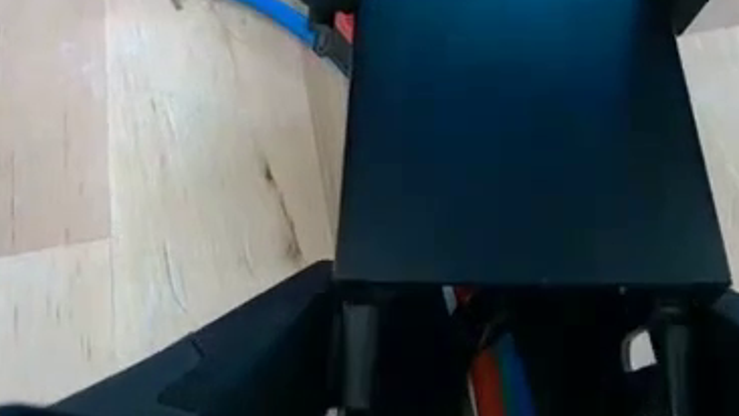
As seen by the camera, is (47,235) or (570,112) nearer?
(570,112)

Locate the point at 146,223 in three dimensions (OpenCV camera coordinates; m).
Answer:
(-0.046, 0.003, 0.141)

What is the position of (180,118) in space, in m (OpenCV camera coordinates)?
(-0.041, -0.020, 0.149)

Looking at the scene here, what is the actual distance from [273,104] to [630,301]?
9.1 cm

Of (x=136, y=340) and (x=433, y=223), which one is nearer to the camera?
(x=433, y=223)

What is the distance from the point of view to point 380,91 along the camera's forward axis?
0.303ft

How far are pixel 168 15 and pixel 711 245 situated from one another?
13.1cm

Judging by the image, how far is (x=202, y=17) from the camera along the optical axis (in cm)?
15.9

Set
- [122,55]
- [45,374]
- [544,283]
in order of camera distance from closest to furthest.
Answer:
1. [544,283]
2. [45,374]
3. [122,55]

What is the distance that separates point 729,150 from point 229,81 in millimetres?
116

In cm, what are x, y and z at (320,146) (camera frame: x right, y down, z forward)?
(-1.0, -1.4, 14.5)

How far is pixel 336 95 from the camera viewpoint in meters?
0.150

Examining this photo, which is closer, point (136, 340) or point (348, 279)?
point (348, 279)

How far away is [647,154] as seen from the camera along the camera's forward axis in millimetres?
86

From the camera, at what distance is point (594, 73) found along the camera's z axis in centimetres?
9.2

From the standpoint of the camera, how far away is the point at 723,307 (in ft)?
0.265

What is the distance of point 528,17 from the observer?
96 millimetres

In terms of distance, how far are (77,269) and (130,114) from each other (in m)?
0.036

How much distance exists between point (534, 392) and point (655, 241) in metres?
0.030

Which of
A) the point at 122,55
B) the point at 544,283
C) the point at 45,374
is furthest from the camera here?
the point at 122,55

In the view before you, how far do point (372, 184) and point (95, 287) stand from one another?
76mm

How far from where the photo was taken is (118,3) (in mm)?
161

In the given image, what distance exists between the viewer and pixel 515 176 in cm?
8.6
